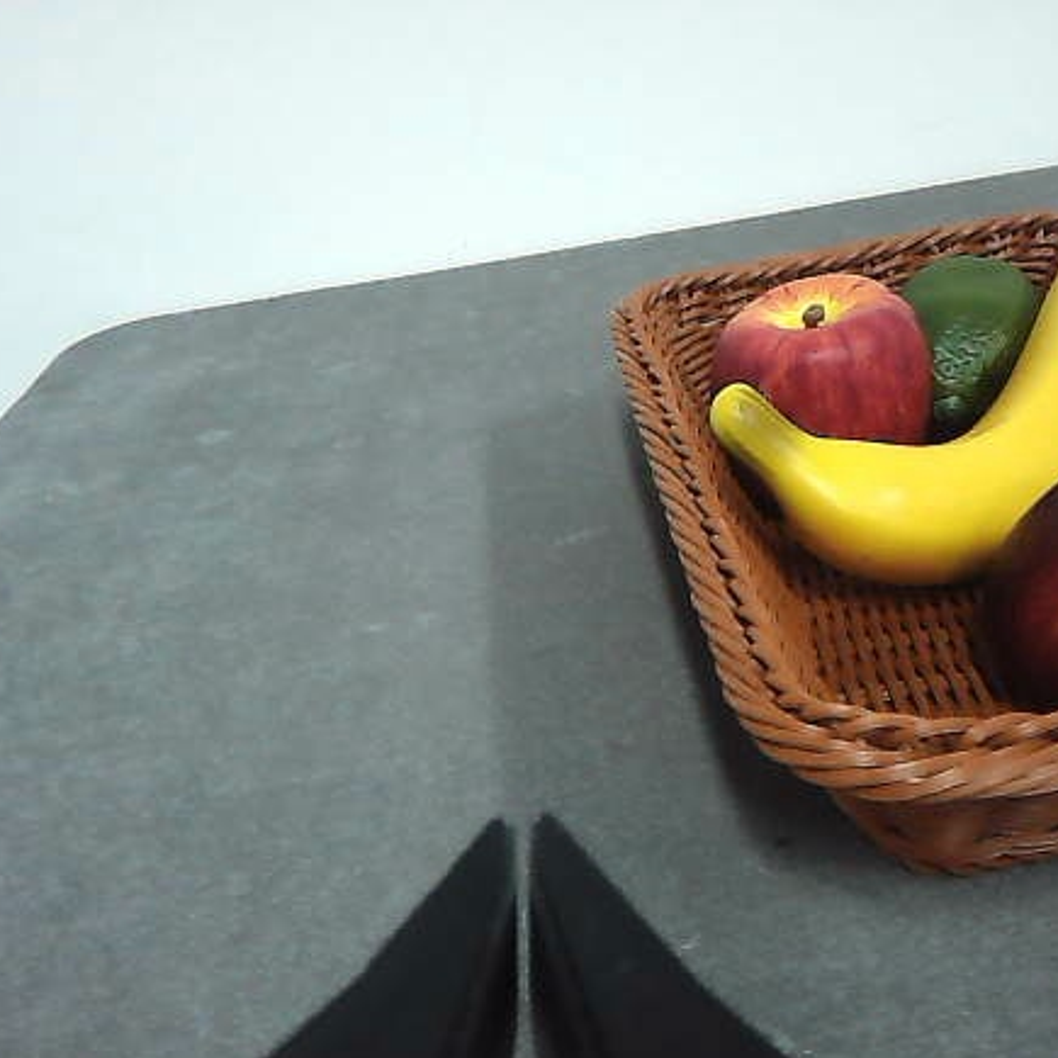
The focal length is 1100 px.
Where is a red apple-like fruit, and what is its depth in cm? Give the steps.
Location: (833, 346)
Edges: (718, 343), (929, 363)
Apparent size = √((929 - 718)² + (363 - 343)²) = 212 px
True size ≈ 6.4 cm
Distance from the camera = focal length · true size / apparent size = 1100 · 6.4 / 212 = 33.2 cm
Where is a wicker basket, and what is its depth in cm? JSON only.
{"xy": [854, 682], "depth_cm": 29.9}
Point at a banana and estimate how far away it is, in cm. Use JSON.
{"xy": [886, 511], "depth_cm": 29.8}
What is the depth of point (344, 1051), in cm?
7.8
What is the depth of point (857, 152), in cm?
67.9
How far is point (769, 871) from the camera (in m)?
0.263
